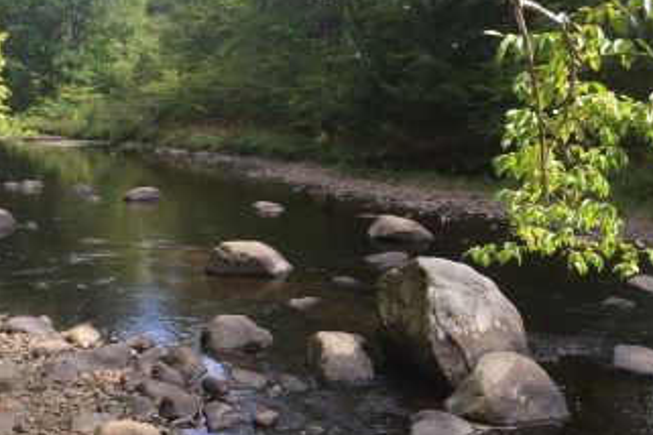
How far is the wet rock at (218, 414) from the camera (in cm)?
779.9
